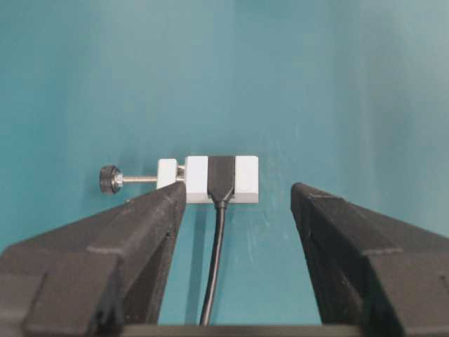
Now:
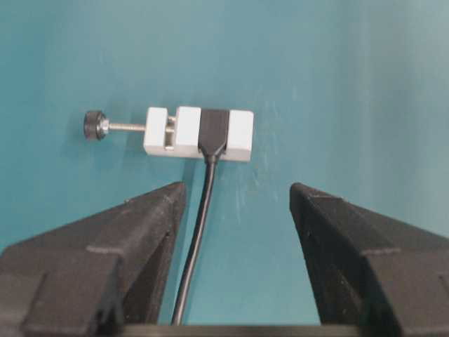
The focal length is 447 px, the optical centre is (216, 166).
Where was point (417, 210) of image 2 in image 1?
hidden
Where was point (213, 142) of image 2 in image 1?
[222, 188]
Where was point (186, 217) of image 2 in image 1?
[201, 262]
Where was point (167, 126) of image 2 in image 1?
[177, 175]
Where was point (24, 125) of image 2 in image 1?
[44, 184]
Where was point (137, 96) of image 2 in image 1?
[148, 149]
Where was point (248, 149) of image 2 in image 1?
[256, 192]
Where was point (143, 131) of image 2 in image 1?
[155, 182]
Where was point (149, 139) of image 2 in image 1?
hidden
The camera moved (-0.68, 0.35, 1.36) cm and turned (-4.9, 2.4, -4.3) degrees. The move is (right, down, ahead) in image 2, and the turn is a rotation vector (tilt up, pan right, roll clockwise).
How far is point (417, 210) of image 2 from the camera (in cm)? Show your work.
Match in image 1: hidden, so can't triangulate
Estimated depth: about 27.5 cm
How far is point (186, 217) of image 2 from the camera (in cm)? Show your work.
Match in image 1: (201, 262)
Lens distortion: small
Without the rotation = (201, 262) rotated by (4.9, -2.4, 4.3) degrees = (177, 221)
Disparity in x = 177 - 186 = -9 px, too small to triangulate
Estimated depth: about 27.2 cm
